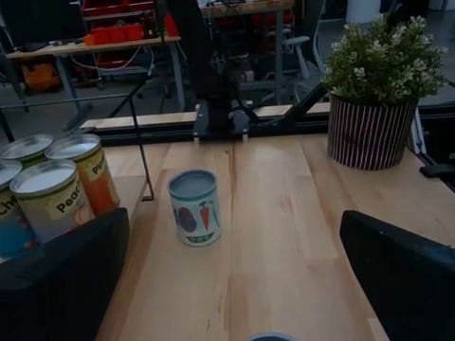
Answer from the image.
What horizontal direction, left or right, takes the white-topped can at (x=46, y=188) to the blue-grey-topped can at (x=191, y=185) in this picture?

right

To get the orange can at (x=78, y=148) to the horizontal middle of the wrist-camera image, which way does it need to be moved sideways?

right

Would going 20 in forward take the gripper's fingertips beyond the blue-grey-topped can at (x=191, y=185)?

yes

